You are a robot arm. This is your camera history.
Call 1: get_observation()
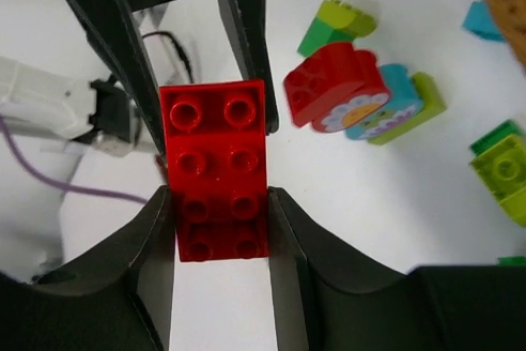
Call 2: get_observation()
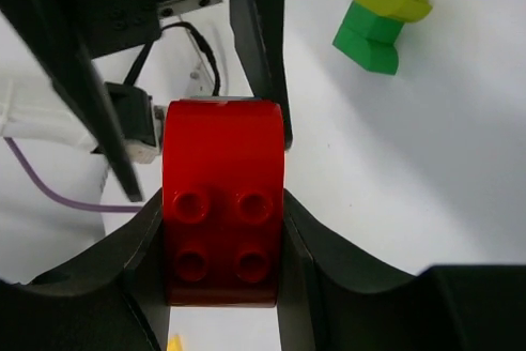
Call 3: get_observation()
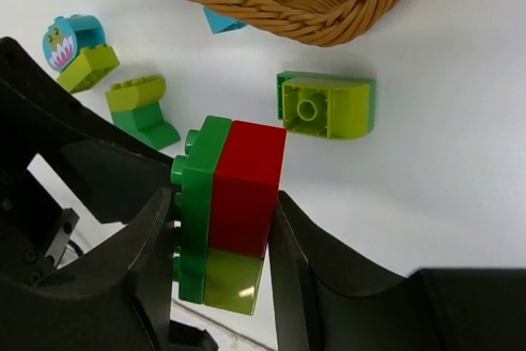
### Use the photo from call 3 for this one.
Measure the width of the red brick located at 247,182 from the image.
18 millimetres.

